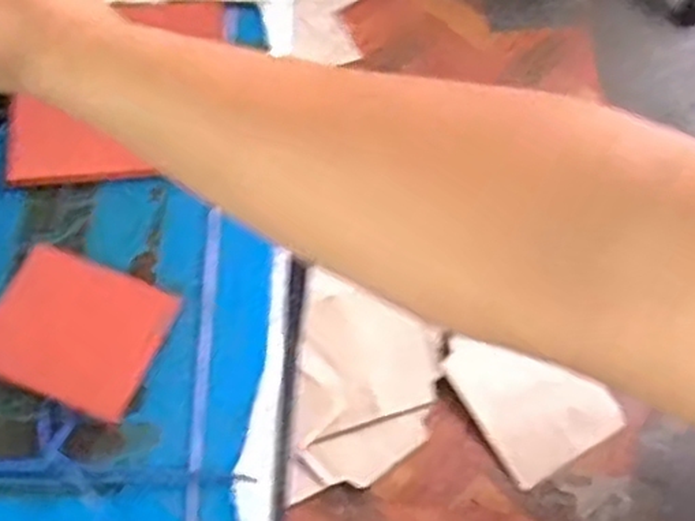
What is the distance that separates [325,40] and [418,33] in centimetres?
19.3

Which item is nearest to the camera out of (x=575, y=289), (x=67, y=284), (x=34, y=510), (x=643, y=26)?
(x=575, y=289)

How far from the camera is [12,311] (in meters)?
0.51

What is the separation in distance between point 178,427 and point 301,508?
916 mm

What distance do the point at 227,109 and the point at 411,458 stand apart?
44.44 inches

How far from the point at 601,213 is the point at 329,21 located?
1653 mm

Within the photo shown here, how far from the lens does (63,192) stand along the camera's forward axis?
0.55 meters

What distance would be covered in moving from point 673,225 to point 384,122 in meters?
0.10

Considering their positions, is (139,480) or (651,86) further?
(651,86)

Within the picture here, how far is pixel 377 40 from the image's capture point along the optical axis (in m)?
1.89

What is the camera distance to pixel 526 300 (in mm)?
309

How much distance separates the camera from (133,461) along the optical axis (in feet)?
1.56

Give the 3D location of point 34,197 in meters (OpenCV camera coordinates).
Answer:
(-0.190, -0.039, 0.550)

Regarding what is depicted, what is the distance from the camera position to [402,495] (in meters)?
1.39

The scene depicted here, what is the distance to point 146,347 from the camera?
1.655 ft

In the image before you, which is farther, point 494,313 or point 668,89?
point 668,89

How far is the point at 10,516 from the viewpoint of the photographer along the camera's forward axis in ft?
1.50

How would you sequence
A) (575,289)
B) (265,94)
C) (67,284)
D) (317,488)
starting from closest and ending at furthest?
(575,289) < (265,94) < (67,284) < (317,488)

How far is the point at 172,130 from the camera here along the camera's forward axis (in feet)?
1.16

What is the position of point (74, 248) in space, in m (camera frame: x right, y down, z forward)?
(-0.159, -0.007, 0.529)

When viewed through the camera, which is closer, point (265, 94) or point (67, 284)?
point (265, 94)

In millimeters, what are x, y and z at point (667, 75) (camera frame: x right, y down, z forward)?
(650, -377, 1883)

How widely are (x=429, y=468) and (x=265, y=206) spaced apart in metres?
1.11
